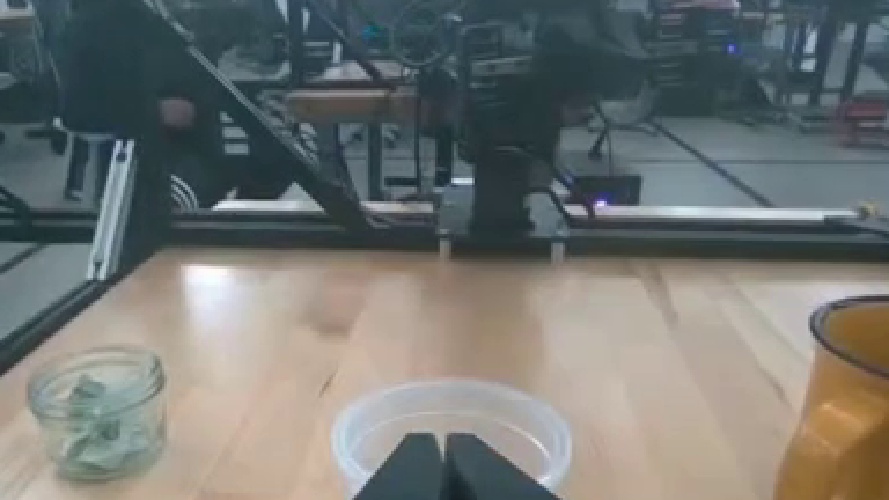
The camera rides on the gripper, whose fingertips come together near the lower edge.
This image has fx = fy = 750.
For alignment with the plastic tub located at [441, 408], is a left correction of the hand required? no
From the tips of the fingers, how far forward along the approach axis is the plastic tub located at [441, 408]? About 9.8 in.
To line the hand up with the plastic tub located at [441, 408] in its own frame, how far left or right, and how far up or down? Right 1.1 in and down 4.0 in.
